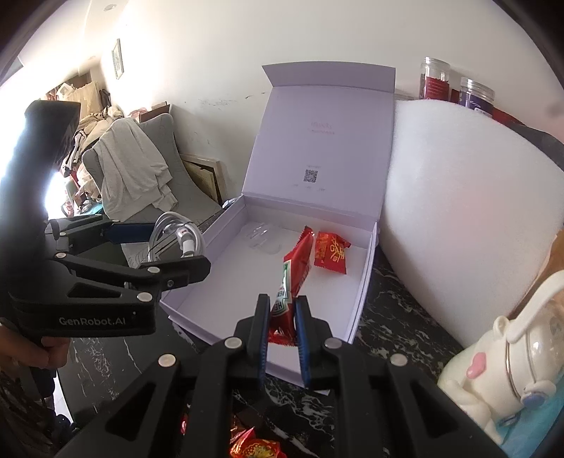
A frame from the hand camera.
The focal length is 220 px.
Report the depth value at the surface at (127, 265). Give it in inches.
35.5 inches

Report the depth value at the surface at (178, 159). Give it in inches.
33.5 inches

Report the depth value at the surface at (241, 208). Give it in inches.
14.1 inches

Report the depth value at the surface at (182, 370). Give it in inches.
2.4 inches

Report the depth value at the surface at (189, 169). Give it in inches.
40.3 inches

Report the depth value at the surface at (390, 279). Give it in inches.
11.0 inches

